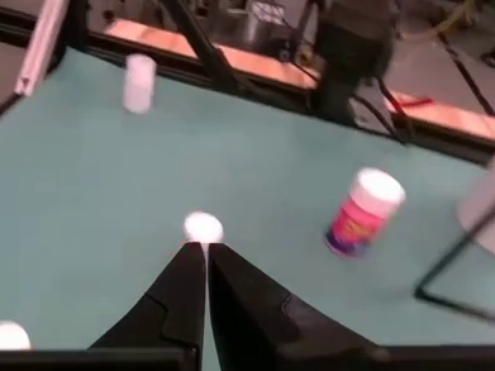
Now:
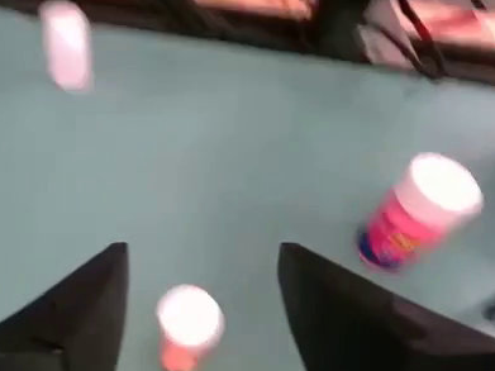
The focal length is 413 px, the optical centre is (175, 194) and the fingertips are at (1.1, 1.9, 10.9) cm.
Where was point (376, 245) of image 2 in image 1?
[338, 234]
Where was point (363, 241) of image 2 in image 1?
[330, 233]
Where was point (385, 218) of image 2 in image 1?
[344, 212]
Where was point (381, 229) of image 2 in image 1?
[341, 222]
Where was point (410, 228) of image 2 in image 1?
[361, 218]
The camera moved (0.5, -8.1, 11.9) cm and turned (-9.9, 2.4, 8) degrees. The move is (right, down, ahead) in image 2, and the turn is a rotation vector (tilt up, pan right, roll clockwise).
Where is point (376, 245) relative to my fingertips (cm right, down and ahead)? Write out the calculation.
Same point in image 1: (338, 234)
Lens distortion: small
With the camera's turn undone = (338, 234) rotated by (9.9, -2.4, -8) degrees = (318, 141)
Disparity in y = 141 − 245 = -104 px
Pixels from centre = 141 − 194 = -53 px
Depth = (focal length × move down − pixels from centre × move ahead) ÷ disparity = (413 × (-8.1) − (-53) × 11.9) ÷ (-104) = (-3345.3 − (-630.7)) ÷ (-104) = -2714.6 ÷ (-104) = 26.1 cm
Right of the camera ≈ 12.9 cm
Down from the camera ≈ 3.2 cm
Offset = (right, down, depth) − fingertips = (12.9, 3.2, 26.1) − (1.1, 1.9, 10.9) = (11.8, 1.3, 15.2) cm
Between the fingers? no
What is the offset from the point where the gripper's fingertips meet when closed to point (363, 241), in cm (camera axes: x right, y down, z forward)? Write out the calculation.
Same point in image 1: (330, 233)
Lens distortion: small
With the camera's turn undone = (330, 233) rotated by (9.9, -2.4, -8) degrees = (310, 141)
Disparity in y = 141 − 241 = -100 px
Pixels from centre = 141 − 194 = -53 px
Depth = (focal length × move down − pixels from centre × move ahead) ÷ disparity = (413 × (-8.1) − (-53) × 11.9) ÷ (-100) = (-3345.3 − (-630.7)) ÷ (-100) = -2714.6 ÷ (-100) = 27.1 cm
Right of the camera = (x − centre x) × depth ÷ focal length = (363 − 175) × 27.1 ÷ 413 = 12.3 cm
Down from the camera = (y − centre y) × depth ÷ focal length = (241 − 194) × 27.1 ÷ 413 = 3.1 cm
Offset = (right, down, depth) − fingertips = (12.3, 3.1, 27.1) − (1.1, 1.9, 10.9) = (11.2, 1.2, 16.2) cm
Between the fingers? no
